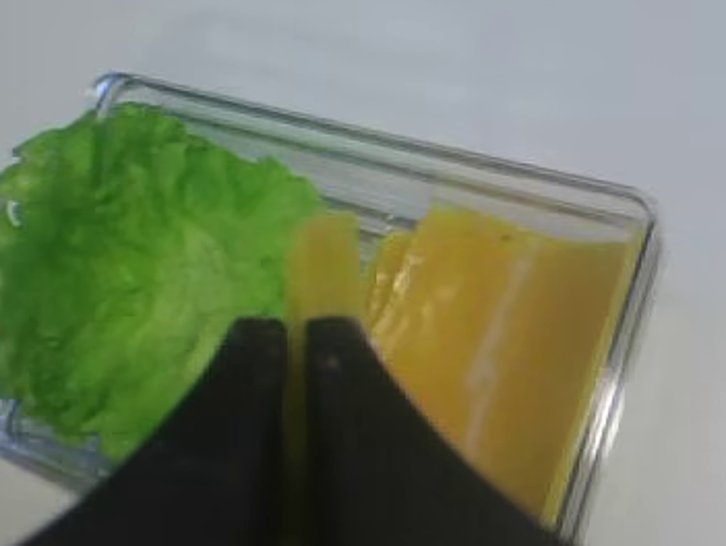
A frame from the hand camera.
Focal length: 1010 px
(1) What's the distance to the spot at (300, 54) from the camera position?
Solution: 16.3 in.
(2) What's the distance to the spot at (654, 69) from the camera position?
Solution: 14.4 in.
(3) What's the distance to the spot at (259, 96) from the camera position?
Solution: 16.3 in.
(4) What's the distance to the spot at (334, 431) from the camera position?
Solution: 3.6 in.
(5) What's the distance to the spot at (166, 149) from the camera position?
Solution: 14.1 in.
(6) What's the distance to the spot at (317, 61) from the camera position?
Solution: 16.2 in.
